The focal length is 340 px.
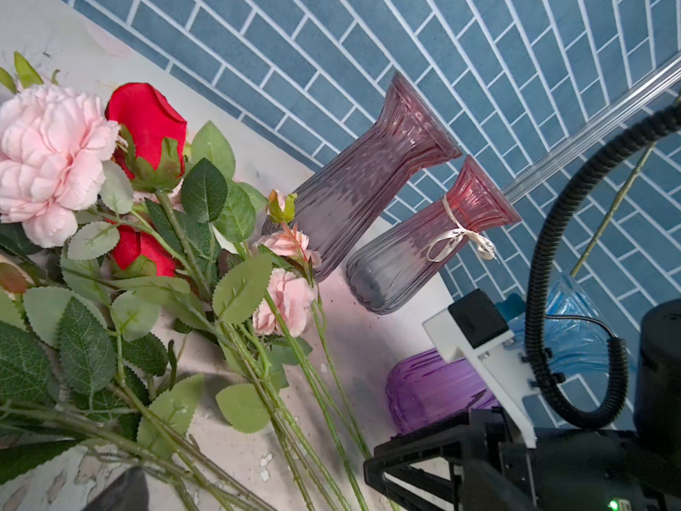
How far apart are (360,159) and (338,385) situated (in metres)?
0.22

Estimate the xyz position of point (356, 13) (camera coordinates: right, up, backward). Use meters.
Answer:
(0.019, 0.331, -0.532)

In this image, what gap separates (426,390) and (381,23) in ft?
1.65

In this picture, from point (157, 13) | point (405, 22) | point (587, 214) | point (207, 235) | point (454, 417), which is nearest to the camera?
point (454, 417)

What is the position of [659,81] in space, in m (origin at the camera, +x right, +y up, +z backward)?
(0.636, 0.322, -0.787)

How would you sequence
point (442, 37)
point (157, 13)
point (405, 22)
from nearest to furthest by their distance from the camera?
point (157, 13)
point (405, 22)
point (442, 37)

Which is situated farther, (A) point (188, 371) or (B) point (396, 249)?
(B) point (396, 249)

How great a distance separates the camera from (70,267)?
0.592 feet

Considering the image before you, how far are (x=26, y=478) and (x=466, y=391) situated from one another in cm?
35.9

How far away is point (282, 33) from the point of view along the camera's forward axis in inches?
20.30

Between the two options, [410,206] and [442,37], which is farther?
[410,206]

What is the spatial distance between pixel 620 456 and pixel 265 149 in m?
0.53

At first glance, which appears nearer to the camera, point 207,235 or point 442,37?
point 207,235

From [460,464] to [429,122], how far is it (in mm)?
252

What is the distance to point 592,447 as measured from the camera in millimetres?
181

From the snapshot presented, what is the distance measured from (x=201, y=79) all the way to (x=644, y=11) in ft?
2.52

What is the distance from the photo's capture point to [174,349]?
0.778 ft

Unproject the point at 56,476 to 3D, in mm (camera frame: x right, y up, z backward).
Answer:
(-147, -106, -151)

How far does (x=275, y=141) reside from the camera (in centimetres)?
63.4

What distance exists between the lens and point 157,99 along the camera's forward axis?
0.22 meters

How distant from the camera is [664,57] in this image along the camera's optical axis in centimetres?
77.6

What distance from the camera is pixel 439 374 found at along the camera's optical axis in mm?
377

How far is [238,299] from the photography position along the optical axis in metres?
0.22
